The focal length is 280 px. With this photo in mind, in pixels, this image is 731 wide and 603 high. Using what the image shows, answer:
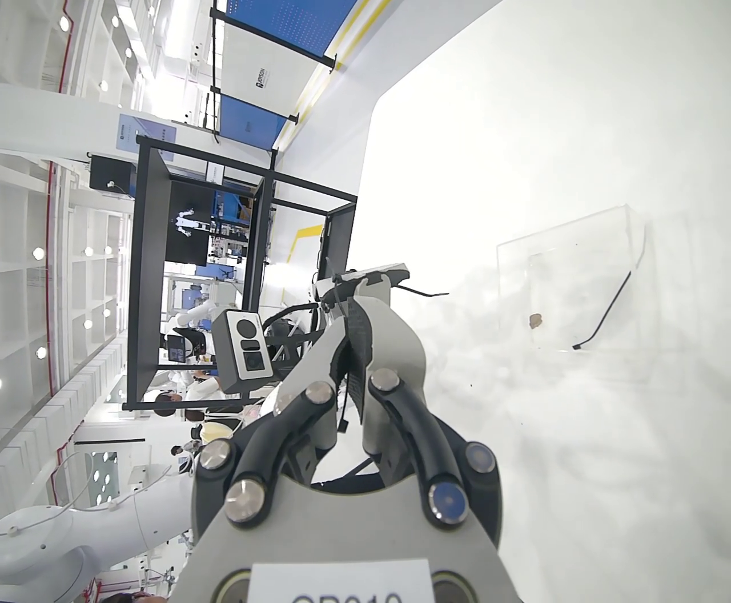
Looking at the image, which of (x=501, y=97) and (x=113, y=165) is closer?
(x=501, y=97)

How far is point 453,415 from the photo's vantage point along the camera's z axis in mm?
321

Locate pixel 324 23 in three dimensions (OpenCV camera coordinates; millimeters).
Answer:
(-265, -2297, 2127)

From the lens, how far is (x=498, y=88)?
29.8 centimetres

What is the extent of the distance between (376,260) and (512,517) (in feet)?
1.282

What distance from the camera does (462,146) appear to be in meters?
0.342

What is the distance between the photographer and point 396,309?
0.437 metres

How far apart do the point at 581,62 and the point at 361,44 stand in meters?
2.761

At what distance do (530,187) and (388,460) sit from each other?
0.926 ft

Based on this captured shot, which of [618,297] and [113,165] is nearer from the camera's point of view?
[618,297]

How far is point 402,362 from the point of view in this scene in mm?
89

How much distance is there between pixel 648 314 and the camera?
0.570 ft

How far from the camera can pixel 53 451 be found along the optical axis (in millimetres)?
3006

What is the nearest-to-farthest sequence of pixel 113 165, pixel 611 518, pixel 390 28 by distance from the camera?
1. pixel 611 518
2. pixel 390 28
3. pixel 113 165

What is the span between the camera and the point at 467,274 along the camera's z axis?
1.044ft

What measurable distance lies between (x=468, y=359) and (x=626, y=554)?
189 mm

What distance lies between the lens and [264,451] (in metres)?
0.066

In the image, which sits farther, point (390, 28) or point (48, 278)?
point (48, 278)

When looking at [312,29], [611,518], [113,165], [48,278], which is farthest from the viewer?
[48,278]

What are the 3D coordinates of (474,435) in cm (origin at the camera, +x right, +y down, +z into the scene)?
(12.5, 14.4, 29.1)

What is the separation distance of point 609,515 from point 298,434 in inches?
9.90

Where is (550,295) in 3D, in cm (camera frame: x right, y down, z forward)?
(16.8, -0.4, 23.4)

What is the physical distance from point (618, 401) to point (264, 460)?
0.794 ft
